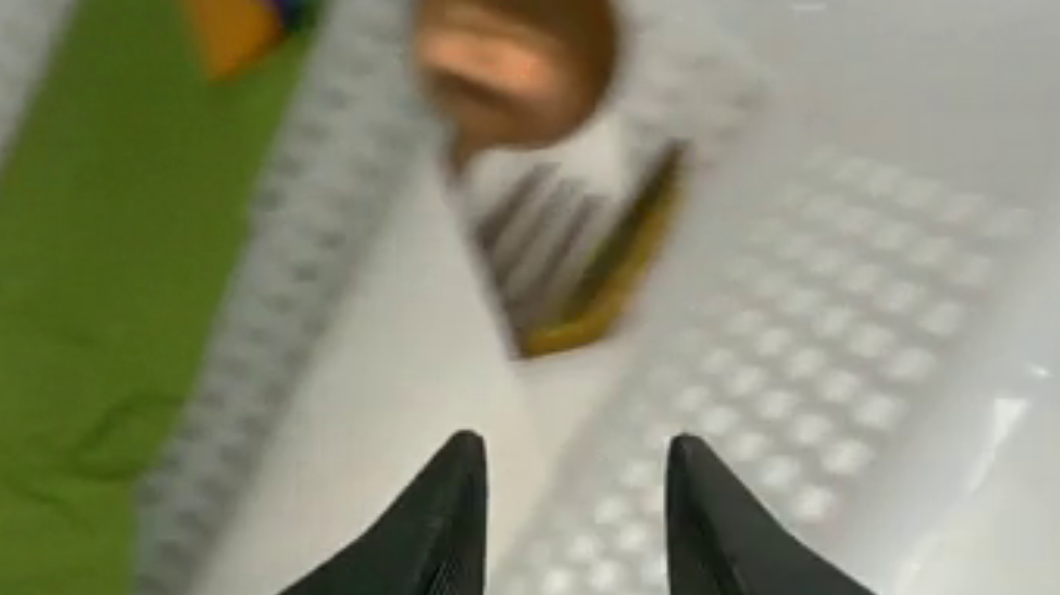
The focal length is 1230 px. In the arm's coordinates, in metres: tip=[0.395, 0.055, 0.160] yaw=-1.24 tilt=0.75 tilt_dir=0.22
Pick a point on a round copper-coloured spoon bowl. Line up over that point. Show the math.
Round copper-coloured spoon bowl: at (519, 32)
Where the gripper would land: (515, 315)
Error right in the picture ≈ 0.001 m
Error up in the picture ≈ 0.063 m
Picture right, in the arm's axes = (cos(yaw), sin(yaw)) = (cos(-1.24), sin(-1.24)) = (0.325, -0.946)
Picture up, in the arm's axes = (-sin(yaw), cos(yaw)) = (0.946, 0.325)
Move = error right × picture right + error up × picture up = 0.001 × (0.325, -0.946) + 0.063 × (0.946, 0.325) = (0.060, 0.020) m
Target = tip + move = (0.395, 0.055) + (0.060, 0.020) = (0.455, 0.075) m
Length of the move = √(0.060² + 0.020²) = 0.063 m
Already lined up (within 0.02 m)? 0.063 ≥ 0.02, so no
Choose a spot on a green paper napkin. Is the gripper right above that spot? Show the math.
Green paper napkin: at (70, 316)
Where the gripper would land: (515, 315)
Error right in the picture ≈ -0.099 m
Error up in the picture ≈ 0.001 m
Picture right, in the arm's axes = (cos(yaw), sin(yaw)) = (cos(-1.24), sin(-1.24)) = (0.325, -0.946)
Picture up, in the arm's axes = (-sin(yaw), cos(yaw)) = (0.946, 0.325)
Move = error right × picture right + error up × picture up = -0.099 × (0.325, -0.946) + 0.001 × (0.946, 0.325) = (-0.031, 0.094) m
Target = tip + move = (0.395, 0.055) + (-0.031, 0.094) = (0.364, 0.149) m
Length of the move = √((-0.031)² + 0.094²) = 0.099 m
Lined up (within 0.02 m)? 0.099 ≥ 0.02, so no
